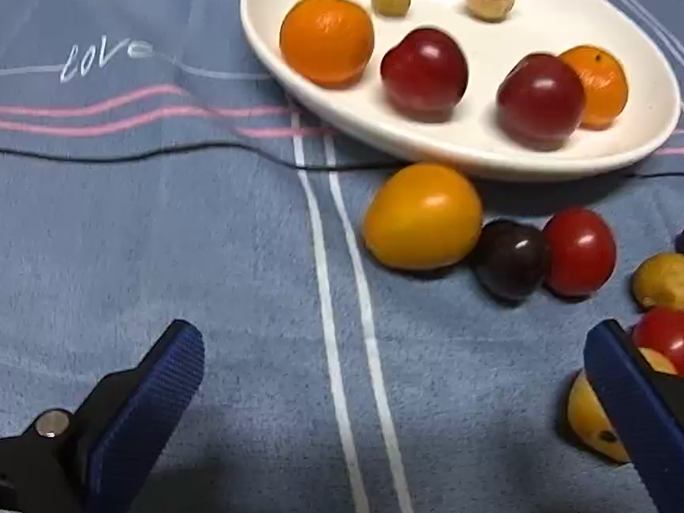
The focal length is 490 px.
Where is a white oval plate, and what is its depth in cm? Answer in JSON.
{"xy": [556, 14], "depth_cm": 32.4}
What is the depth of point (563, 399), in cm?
14.8
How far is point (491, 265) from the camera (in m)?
0.16
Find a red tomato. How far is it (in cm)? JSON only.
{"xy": [582, 245], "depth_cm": 16.4}
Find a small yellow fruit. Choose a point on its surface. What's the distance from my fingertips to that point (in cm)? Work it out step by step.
Where the fingertips would meet: pixel (391, 312), depth ≈ 13.1 cm
Small yellow fruit: pixel (424, 217), depth ≈ 15.7 cm
Ahead = object depth - fingertip depth = 15.7 - 13.1 = 2.6 cm
Right of the fingertips ≈ 1.1 cm
Down from the fingertips ≈ -2.4 cm
Distance = √(ahead² + right² + down²) = √(2.6² + 1.1² + (-2.4)²) = 3.7 cm
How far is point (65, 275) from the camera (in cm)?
14.5
